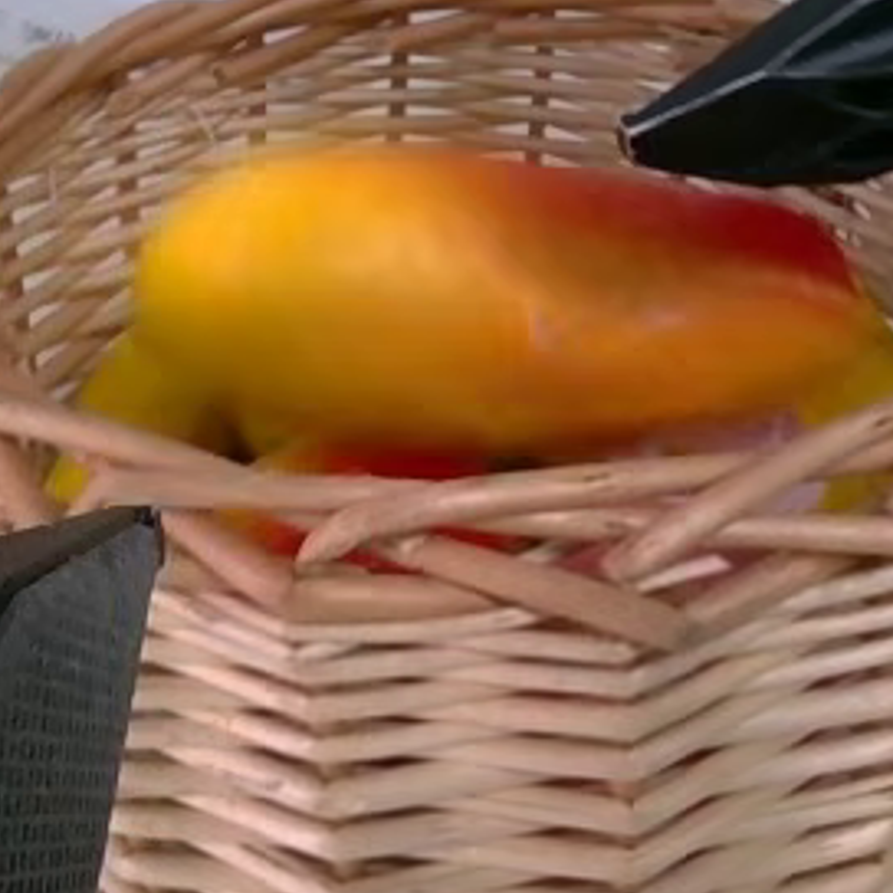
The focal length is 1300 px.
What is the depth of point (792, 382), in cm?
21.1
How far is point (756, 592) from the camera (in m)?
0.14
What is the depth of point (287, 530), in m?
0.13
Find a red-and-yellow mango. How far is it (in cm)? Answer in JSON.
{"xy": [477, 297], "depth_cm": 20.0}
